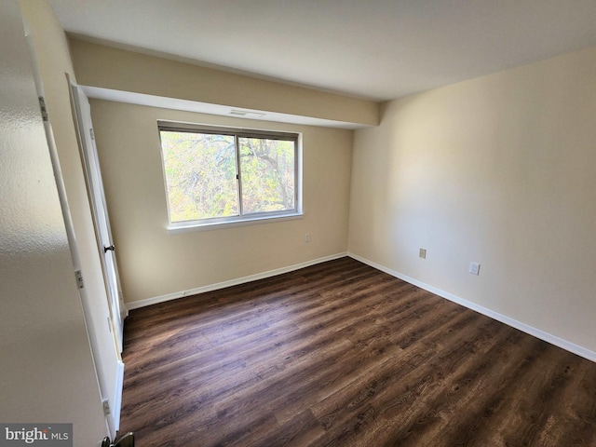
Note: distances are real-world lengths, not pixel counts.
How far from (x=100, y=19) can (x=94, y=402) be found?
1998 millimetres

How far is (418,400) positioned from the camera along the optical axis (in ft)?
5.18

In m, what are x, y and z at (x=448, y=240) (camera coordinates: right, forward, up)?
(1.69, 2.77, -0.19)

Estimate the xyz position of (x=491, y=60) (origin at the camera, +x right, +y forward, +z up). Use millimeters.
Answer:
(1563, 1986, 1314)

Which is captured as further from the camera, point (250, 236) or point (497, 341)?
point (250, 236)

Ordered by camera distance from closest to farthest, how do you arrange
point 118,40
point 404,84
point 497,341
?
1. point 118,40
2. point 497,341
3. point 404,84

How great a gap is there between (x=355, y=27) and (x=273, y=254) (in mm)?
2594

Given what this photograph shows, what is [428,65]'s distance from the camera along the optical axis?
6.84 feet

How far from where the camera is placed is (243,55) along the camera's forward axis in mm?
1927

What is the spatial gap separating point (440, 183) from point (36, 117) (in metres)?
3.12

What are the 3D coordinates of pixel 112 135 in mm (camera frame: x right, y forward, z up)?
(-1687, 2230, 799)

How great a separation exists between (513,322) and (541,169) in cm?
141

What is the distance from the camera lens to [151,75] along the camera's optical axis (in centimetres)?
194

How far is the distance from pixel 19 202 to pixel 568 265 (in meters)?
3.12

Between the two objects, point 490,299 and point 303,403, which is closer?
point 303,403

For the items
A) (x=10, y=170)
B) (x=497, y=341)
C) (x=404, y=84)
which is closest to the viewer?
(x=10, y=170)

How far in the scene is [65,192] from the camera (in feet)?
3.61

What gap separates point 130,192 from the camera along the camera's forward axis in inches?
94.0

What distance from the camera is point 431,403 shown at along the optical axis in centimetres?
156

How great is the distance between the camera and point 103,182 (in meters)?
2.26

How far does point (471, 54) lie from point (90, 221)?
2.95m

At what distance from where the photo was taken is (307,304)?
8.92 feet
